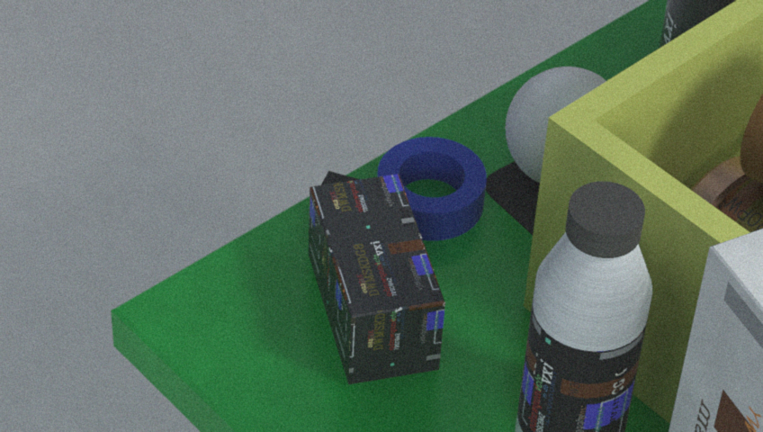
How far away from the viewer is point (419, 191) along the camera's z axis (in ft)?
3.333

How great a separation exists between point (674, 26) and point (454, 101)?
3.025ft

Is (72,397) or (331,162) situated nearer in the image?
(72,397)

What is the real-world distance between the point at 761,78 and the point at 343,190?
0.674 ft

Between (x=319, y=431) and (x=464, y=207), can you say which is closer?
(x=319, y=431)

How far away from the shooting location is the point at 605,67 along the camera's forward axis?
1.087m

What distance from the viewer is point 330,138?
1.918m

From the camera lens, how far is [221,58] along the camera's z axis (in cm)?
199.0

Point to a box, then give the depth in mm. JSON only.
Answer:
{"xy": [375, 279], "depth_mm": 909}

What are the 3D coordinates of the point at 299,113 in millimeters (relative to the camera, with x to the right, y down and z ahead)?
(-78, -96, 1940)

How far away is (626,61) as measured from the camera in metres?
1.091

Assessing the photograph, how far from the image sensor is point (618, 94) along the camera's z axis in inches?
35.08

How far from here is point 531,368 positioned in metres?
0.863

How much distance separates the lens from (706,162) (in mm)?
982

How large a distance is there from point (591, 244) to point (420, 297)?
0.399 feet

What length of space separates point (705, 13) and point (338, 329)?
251 mm

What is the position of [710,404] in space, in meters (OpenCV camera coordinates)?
(0.122, 0.070, 0.763)

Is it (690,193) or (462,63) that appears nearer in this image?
(690,193)
